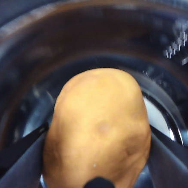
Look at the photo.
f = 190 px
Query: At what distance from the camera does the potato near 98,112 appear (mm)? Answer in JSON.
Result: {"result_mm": 88}
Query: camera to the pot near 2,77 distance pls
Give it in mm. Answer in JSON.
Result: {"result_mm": 152}
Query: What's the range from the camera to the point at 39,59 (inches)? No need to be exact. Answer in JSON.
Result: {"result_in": 6}
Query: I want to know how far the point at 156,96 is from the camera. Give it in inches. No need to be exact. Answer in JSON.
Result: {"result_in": 7}
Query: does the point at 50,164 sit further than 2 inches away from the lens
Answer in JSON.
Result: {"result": true}
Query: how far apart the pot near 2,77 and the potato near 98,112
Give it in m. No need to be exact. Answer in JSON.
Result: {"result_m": 0.10}
